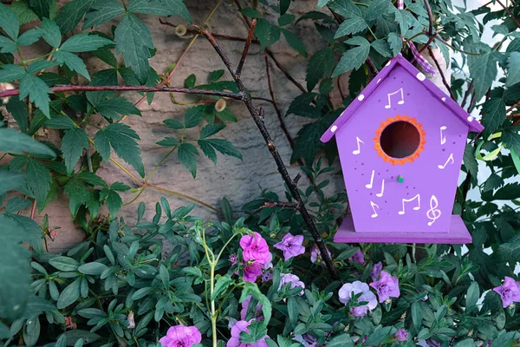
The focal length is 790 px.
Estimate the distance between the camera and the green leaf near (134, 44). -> 76.1 centimeters
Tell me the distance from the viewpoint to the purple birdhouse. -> 77.3 centimeters
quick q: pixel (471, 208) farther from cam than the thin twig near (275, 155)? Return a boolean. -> true
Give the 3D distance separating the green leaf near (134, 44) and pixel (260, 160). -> 28.2 centimeters
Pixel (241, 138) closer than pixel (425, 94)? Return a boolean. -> false
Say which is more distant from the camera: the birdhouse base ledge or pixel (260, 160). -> pixel (260, 160)
